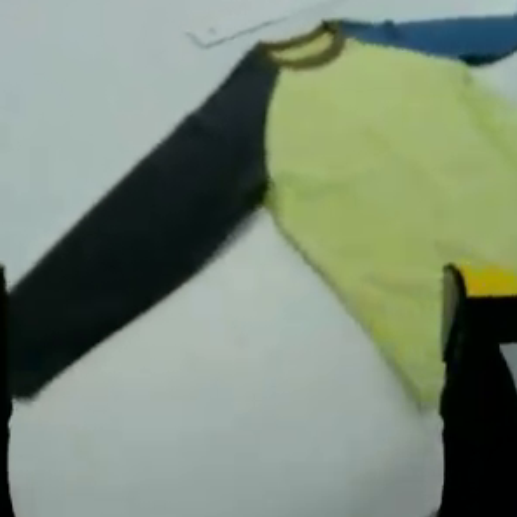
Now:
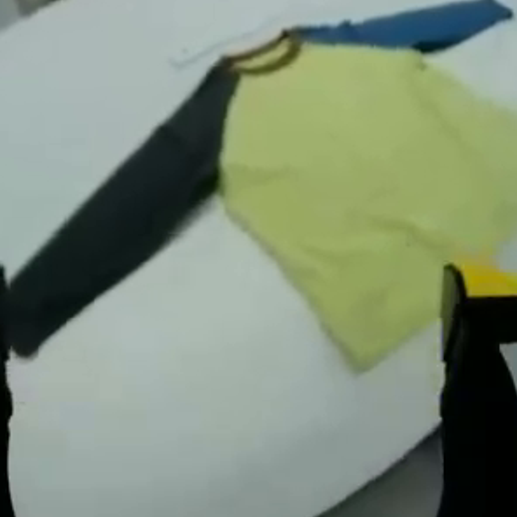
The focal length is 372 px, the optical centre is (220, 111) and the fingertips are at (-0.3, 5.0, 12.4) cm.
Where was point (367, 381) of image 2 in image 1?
[431, 420]
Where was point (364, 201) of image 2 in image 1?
[420, 221]
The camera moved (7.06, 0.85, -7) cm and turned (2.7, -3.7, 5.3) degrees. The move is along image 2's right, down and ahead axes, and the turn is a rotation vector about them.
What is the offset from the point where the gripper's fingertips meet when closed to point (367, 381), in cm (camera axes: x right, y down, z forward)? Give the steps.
Same point in image 1: (431, 420)
Lens distortion: too large to triangulate
Depth by eye ≈ 21.4 cm
Right of the camera ≈ 11.3 cm
Down from the camera ≈ 20.9 cm
From the fingertips = (right, down, depth) − fingertips = (11.3, 20.9, 21.4) − (-0.3, 5.0, 12.4) = (11.6, 15.9, 9.0) cm
Between the fingers? no
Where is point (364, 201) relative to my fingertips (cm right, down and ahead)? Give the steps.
Same point in image 1: (420, 221)
Lens distortion: too large to triangulate
Depth by eye ≈ 34.0 cm
Right of the camera ≈ 14.1 cm
Down from the camera ≈ 8.9 cm
From the fingertips = (right, down, depth) − fingertips = (14.1, 8.9, 34.0) − (-0.3, 5.0, 12.4) = (14.4, 3.9, 21.6) cm
Between the fingers? no
